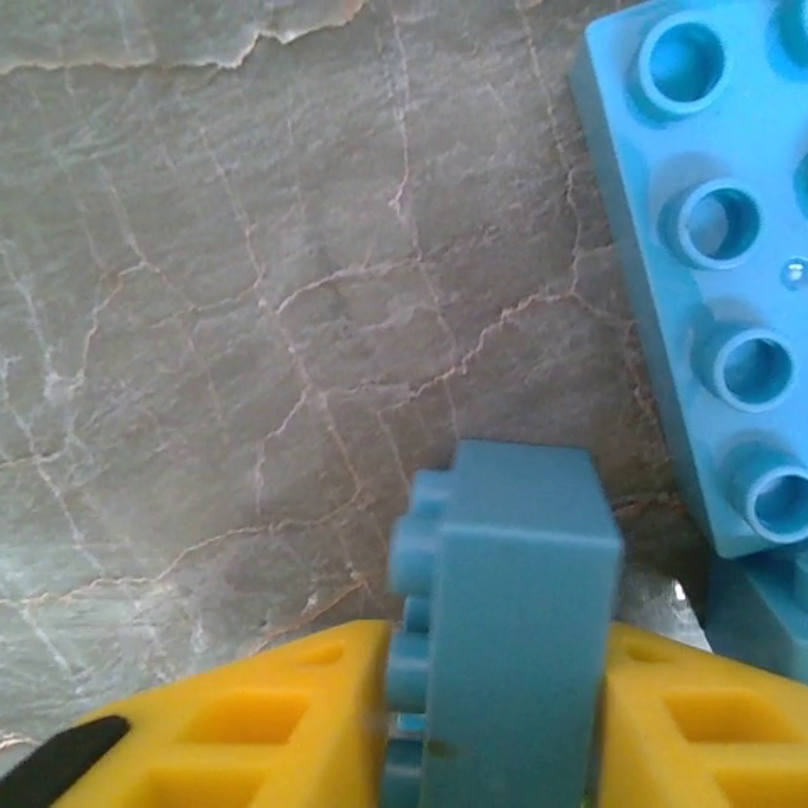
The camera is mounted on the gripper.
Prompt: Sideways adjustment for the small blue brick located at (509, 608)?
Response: 0.3 cm right

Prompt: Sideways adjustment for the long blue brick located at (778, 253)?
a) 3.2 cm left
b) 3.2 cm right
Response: b

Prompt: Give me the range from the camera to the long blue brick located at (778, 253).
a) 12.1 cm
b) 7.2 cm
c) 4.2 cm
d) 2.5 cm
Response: b

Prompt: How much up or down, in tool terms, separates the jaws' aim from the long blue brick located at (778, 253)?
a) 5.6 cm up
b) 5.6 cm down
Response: a

